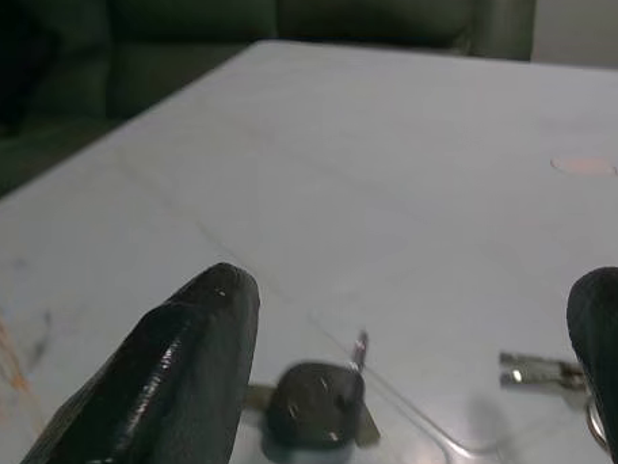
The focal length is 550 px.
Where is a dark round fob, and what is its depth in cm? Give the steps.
Position in the image: (316, 403)
Edges: (270, 400), (362, 410)
Apparent size = sqrt((362 - 270)**2 + (410 - 400)**2) = 93 px
Physical size ~ 3.3 cm
Distance = focal length * physical size / apparent size = 550 * 3.3 / 93 = 19.5 cm
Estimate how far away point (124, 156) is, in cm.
42.0
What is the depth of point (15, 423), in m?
0.202
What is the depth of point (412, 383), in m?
0.221
